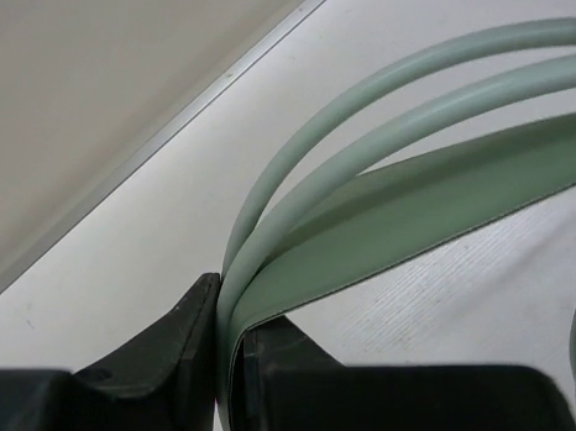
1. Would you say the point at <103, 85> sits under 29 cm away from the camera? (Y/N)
N
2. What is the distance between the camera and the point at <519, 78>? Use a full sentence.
Relative to the camera, the point at <519, 78> sits at a depth of 9.2 cm.
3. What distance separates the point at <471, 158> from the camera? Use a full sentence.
In camera coordinates, the point at <471, 158> has a depth of 10.4 cm.
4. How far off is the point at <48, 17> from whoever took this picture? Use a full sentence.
Relative to the camera, the point at <48, 17> sits at a depth of 45.9 cm.
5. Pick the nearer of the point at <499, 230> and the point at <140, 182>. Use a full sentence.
Comparing the point at <499, 230> with the point at <140, 182>, the nearer to the camera is the point at <499, 230>.
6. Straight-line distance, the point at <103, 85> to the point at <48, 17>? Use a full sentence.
Taking depth into account, the point at <103, 85> and the point at <48, 17> are 10.3 cm apart.
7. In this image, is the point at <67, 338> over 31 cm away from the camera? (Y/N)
Y
